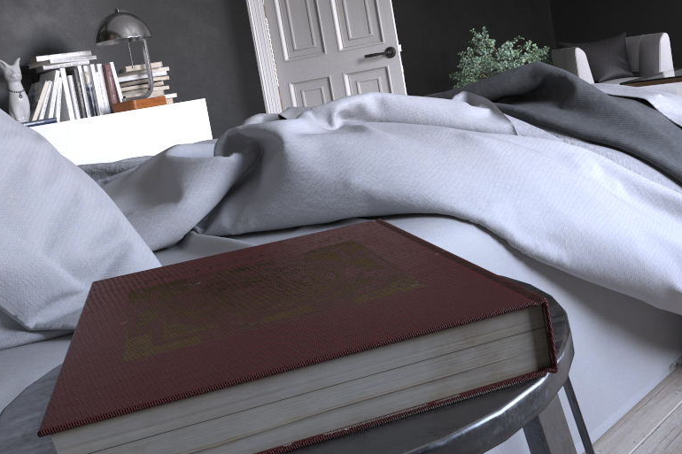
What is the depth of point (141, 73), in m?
4.93
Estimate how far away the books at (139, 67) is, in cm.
491.2
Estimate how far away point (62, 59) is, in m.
4.59
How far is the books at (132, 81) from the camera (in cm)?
493.2
